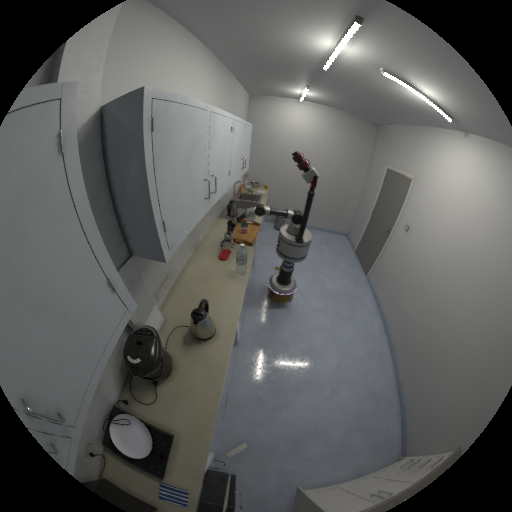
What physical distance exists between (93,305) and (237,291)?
1.099m

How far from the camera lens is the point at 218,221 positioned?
2.210 m

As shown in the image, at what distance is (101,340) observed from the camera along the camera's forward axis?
0.313m

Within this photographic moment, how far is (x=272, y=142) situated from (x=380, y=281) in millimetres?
3308

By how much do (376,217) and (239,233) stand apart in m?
2.639

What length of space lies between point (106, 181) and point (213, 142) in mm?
699

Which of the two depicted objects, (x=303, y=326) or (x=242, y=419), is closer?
(x=242, y=419)

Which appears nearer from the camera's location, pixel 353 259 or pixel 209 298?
pixel 209 298

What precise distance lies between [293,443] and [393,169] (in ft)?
13.205

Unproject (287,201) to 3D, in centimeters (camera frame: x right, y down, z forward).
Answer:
(71.4, -123.5, 374.4)

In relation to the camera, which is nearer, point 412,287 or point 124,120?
point 124,120

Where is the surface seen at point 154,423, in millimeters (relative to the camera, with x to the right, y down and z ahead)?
(-559, 922, 505)

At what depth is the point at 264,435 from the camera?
100.2cm

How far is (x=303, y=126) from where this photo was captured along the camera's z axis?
265.8 centimetres

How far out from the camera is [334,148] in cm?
282.0

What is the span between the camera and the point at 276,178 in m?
3.449

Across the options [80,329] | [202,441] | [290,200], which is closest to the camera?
[80,329]

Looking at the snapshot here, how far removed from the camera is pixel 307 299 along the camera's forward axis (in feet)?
7.890

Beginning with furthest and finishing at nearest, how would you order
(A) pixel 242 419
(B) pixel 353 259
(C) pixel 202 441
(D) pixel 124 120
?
(B) pixel 353 259, (A) pixel 242 419, (C) pixel 202 441, (D) pixel 124 120

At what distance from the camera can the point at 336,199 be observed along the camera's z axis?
11.513 ft

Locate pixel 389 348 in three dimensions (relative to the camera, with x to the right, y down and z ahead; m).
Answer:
(1.922, 1.332, 1.710)

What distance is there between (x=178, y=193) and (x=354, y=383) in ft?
7.982

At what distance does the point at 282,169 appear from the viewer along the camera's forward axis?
330.5cm
